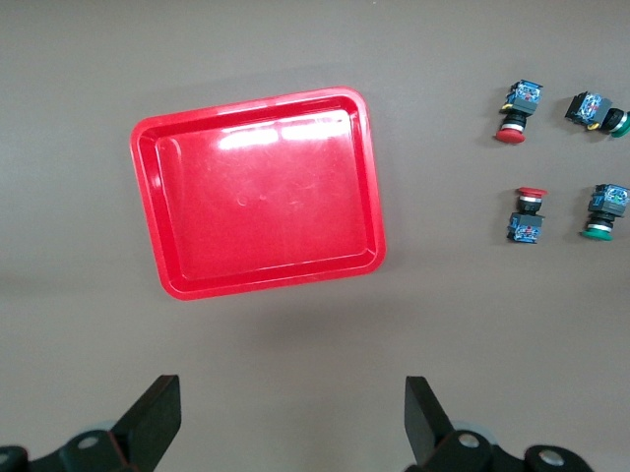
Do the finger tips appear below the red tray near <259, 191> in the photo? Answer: yep
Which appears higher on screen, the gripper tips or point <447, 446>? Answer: the gripper tips
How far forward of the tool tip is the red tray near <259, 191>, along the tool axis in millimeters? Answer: 402
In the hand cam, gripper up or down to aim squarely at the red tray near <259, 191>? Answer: up
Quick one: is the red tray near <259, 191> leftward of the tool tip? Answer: yep
